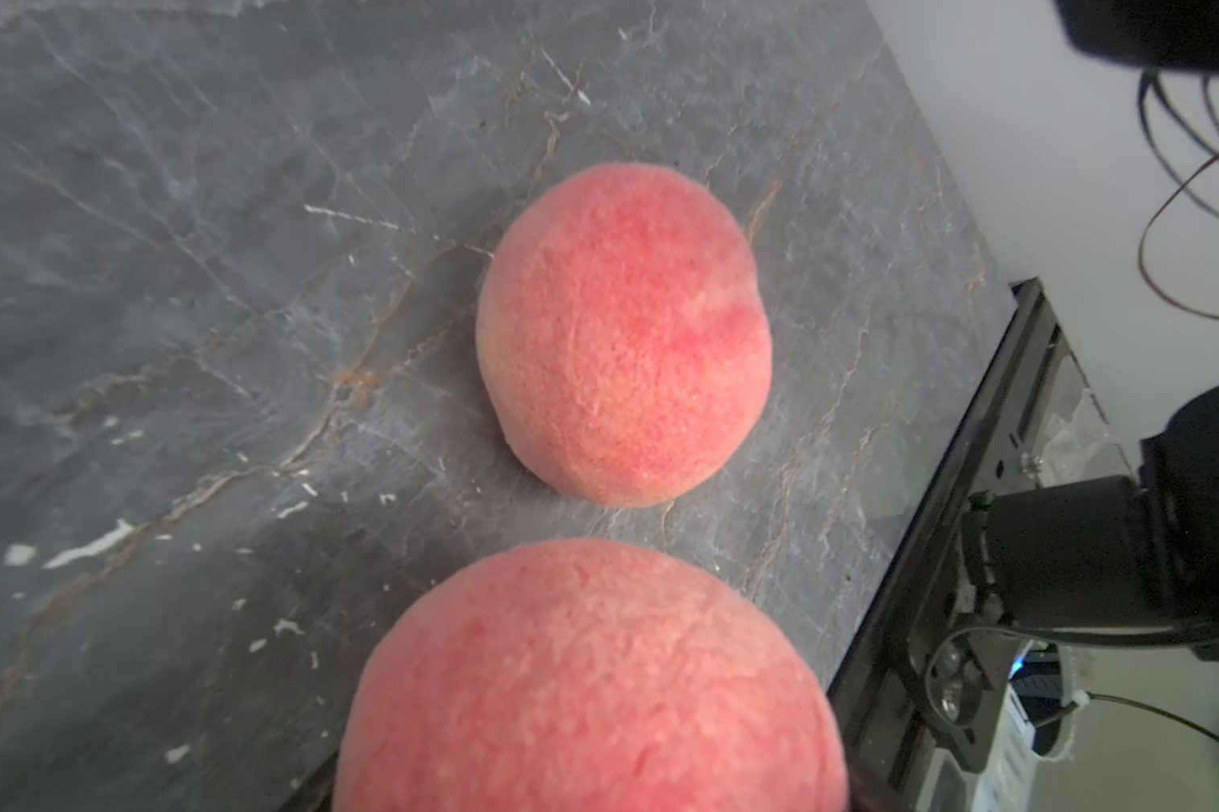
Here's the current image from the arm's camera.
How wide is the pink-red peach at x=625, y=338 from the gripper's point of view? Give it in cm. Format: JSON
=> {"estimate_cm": 6.7}
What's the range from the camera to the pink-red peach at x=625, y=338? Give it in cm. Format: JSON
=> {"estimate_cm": 10.8}
